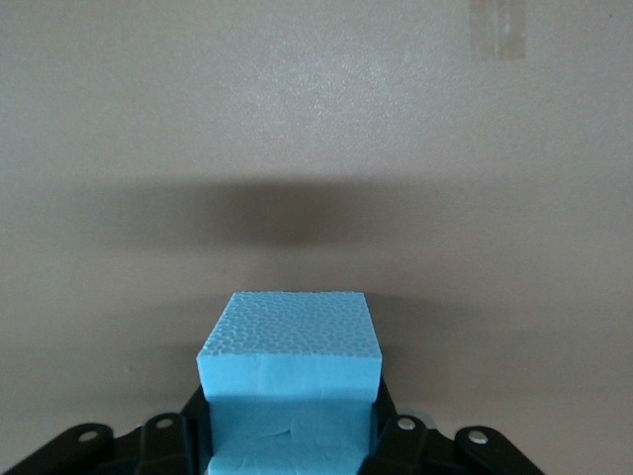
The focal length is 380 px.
[INFO] camera proximity the blue block at pixel x=291, y=342 vs pixel x=454, y=233: blue block at pixel x=291, y=342
[INFO] pixel x=375, y=101 depth from viewpoint (inches): 6.2
[INFO] camera-to-pixel x=322, y=227 distance (inches): 6.7
[INFO] pixel x=67, y=378 z distance from camera (inches): 7.3
[INFO] sensor-to-pixel x=502, y=81 distance (inches): 6.1
[INFO] foreground pick, pixel x=137, y=186 vs pixel x=446, y=412: pixel x=137, y=186
[INFO] the blue block at pixel x=291, y=342 to pixel x=137, y=186 dist (inches): 3.8
